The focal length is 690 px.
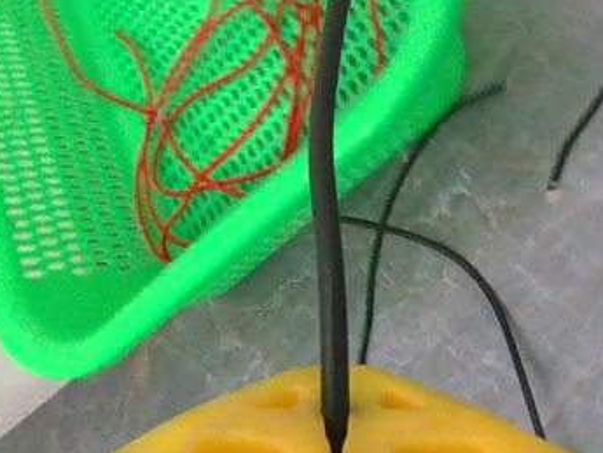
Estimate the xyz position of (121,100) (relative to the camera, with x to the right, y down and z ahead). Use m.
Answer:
(-0.110, -0.077, 0.419)

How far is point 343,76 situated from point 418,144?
53 millimetres

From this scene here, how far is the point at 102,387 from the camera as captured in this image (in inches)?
16.38

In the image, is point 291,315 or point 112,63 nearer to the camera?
point 291,315

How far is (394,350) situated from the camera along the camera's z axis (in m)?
0.307

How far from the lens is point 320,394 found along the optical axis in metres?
0.084

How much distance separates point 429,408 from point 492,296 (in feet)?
0.693

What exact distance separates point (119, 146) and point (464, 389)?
245 millimetres

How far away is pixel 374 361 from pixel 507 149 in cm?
11.0

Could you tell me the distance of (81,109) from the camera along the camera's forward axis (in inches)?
16.34

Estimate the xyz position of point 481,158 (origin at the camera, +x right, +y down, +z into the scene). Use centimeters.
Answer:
(7.8, -2.9, 29.0)

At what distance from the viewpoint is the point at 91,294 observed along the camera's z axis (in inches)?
13.32

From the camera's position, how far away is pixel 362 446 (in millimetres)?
72

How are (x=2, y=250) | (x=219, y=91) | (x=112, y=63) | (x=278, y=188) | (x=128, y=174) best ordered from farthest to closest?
(x=112, y=63), (x=128, y=174), (x=219, y=91), (x=2, y=250), (x=278, y=188)

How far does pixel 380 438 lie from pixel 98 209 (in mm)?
328

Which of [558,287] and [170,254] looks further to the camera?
[170,254]

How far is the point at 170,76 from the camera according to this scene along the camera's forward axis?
0.388m

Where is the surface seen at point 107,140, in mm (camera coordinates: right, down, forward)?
(-115, -51, 411)

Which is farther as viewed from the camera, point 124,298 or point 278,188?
point 124,298

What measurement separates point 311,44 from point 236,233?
0.140 m

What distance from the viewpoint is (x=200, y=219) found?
0.376 metres

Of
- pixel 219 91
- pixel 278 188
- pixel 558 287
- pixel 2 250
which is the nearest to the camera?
pixel 278 188

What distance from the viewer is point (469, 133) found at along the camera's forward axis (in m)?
0.295
